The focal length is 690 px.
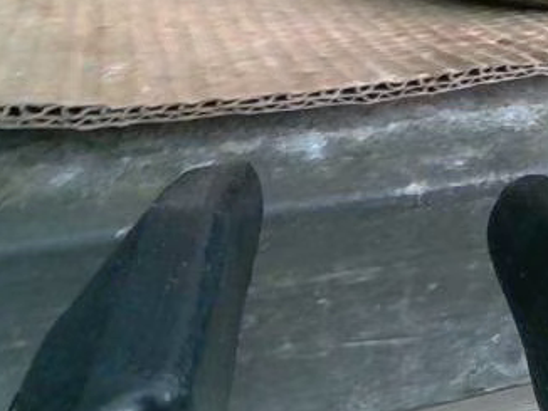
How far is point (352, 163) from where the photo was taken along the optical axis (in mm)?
148

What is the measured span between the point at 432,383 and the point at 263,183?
76 millimetres

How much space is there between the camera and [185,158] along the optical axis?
149 mm

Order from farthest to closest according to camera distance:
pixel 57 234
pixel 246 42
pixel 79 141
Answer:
pixel 246 42 → pixel 79 141 → pixel 57 234

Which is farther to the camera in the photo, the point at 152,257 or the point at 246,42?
the point at 246,42

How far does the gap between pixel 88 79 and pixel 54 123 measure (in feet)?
0.073

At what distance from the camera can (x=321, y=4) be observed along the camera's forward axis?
218 millimetres

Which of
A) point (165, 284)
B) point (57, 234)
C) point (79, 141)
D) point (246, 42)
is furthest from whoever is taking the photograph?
point (246, 42)

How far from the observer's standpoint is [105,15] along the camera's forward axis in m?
0.206

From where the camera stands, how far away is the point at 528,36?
0.188 metres

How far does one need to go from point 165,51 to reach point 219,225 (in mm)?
113

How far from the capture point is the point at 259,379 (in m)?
0.165

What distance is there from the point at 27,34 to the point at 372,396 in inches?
5.25

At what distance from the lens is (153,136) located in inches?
6.11

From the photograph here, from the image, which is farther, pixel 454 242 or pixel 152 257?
pixel 454 242

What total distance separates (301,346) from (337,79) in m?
0.062

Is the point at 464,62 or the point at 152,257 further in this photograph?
the point at 464,62

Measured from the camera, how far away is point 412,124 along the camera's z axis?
15.9cm

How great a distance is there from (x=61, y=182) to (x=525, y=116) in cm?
10.7

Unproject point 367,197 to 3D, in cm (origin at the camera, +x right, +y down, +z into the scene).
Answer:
(1.9, -0.2, 14.2)

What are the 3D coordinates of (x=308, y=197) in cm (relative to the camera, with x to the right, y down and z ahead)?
(0.7, -0.2, 14.1)

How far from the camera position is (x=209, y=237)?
3.00 inches

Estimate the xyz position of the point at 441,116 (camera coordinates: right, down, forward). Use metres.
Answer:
(0.040, -0.021, 0.161)
